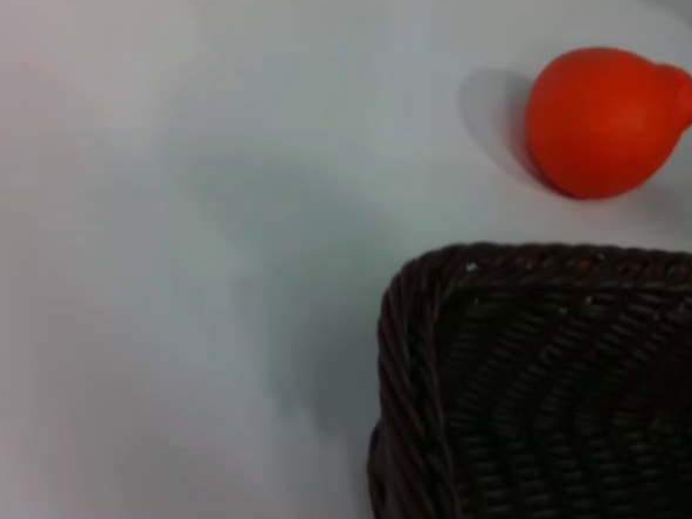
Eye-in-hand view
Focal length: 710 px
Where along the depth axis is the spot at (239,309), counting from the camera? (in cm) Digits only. 29
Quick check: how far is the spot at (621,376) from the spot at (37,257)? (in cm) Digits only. 24
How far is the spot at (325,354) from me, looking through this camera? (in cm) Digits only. 29
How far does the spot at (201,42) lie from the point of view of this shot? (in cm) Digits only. 36
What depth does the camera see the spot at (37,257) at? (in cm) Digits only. 28
